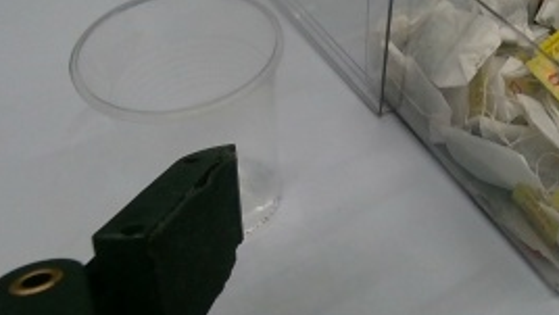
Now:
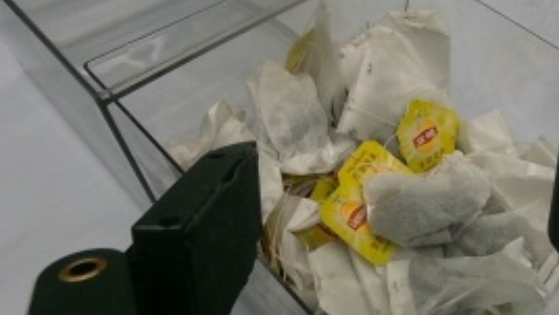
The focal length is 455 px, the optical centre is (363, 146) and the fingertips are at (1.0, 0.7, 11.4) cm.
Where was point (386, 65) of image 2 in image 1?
out of view
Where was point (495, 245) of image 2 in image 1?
out of view
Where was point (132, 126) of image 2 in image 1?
out of view
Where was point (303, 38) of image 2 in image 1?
out of view
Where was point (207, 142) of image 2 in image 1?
[425, 14]
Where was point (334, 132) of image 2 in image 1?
[534, 18]
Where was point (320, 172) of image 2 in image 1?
[521, 44]
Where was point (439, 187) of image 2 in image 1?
out of view
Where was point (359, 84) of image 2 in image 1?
out of view
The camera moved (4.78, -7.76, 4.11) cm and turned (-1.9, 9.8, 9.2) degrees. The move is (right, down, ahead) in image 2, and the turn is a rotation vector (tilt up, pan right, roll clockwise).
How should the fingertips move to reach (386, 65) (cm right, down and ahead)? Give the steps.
Same point in image 1: out of view, so can't triangulate
Estimated depth: about 20.8 cm
Right of the camera = (x - centre x) * depth / focal length = (386 - 363) * 20.8 / 455 = 1.1 cm
Down from the camera = (y - centre y) * depth / focal length = (65 - 146) * 20.8 / 455 = -3.7 cm
Offset = (right, down, depth) - fingertips = (1.1, -3.7, 20.8) - (1.0, 0.7, 11.4) = (0.1, -4.4, 9.4) cm
Would the fingertips close on that exact spot? no
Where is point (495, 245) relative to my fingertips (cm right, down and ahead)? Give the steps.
Same point in image 1: out of view, so can't triangulate
Estimated depth: about 17.4 cm
Right of the camera = (x - centre x) * depth / focal length = (495 - 363) * 17.4 / 455 = 5.0 cm
Down from the camera = (y - centre y) * depth / focal length = (245 - 146) * 17.4 / 455 = 3.8 cm
Offset = (right, down, depth) - fingertips = (5.0, 3.8, 17.4) - (1.0, 0.7, 11.4) = (4.0, 3.1, 6.0) cm
Would the fingertips close on that exact spot? no
